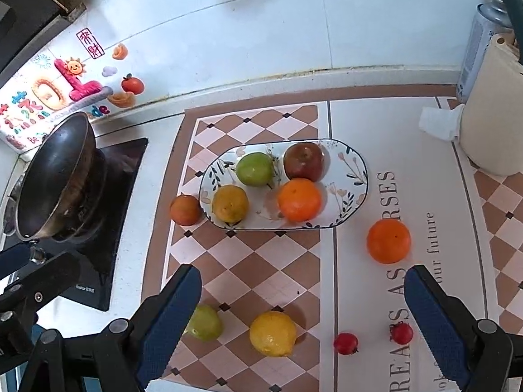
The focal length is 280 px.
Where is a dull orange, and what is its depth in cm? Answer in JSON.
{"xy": [185, 210], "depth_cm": 42.6}
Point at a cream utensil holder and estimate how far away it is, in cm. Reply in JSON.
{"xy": [511, 119], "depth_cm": 30.5}
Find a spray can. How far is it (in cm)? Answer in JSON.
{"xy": [477, 51], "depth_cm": 36.9}
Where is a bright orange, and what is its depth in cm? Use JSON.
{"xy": [387, 240], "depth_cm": 35.0}
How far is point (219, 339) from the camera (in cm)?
36.4
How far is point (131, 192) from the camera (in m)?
0.524
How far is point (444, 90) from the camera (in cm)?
51.1
